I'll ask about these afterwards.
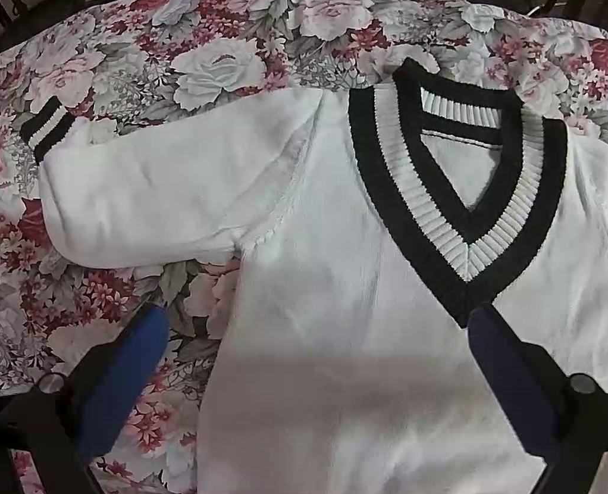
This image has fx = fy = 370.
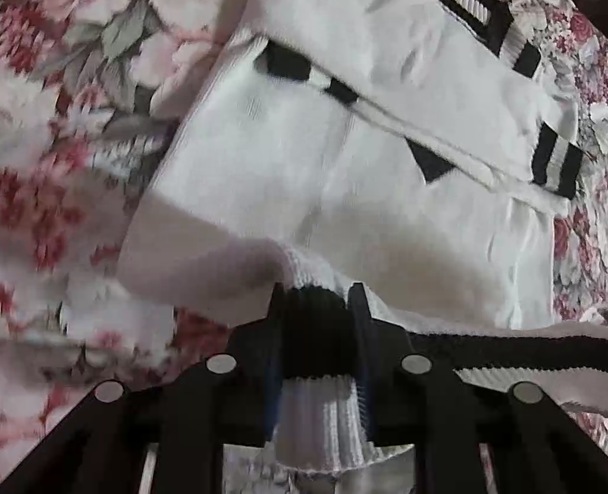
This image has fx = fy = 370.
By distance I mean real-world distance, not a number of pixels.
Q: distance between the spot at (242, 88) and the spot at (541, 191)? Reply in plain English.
The 3D distance between the spot at (242, 88) and the spot at (541, 191) comes to 29.8 centimetres.
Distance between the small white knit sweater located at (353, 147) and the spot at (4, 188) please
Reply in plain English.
Measured point to point, the small white knit sweater located at (353, 147) and the spot at (4, 188) are 20.9 centimetres apart.
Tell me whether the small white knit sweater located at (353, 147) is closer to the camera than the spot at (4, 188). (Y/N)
N
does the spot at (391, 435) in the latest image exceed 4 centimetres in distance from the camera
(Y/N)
Y
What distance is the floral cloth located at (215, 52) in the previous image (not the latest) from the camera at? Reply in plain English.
The image puts the floral cloth located at (215, 52) in the previous image (not the latest) at a depth of 35.3 centimetres.
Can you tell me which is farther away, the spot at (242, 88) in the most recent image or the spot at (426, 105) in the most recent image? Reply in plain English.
As for the spot at (242, 88) in the most recent image and the spot at (426, 105) in the most recent image, the farther away is the spot at (426, 105) in the most recent image.
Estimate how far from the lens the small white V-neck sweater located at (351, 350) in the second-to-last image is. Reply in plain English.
Looking through the camera, the small white V-neck sweater located at (351, 350) in the second-to-last image is about 25.9 centimetres away.
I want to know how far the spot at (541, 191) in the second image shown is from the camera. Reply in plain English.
Measured from the camera, the spot at (541, 191) in the second image shown is 30.9 centimetres away.
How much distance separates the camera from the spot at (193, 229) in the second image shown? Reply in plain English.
Along the camera's viewing axis, the spot at (193, 229) in the second image shown is 18.1 centimetres out.
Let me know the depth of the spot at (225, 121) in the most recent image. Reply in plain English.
The camera is separated from the spot at (225, 121) in the most recent image by 19.6 centimetres.
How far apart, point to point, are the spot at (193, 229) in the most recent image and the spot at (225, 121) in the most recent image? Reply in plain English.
The 3D distance between the spot at (193, 229) in the most recent image and the spot at (225, 121) in the most recent image comes to 6.5 centimetres.
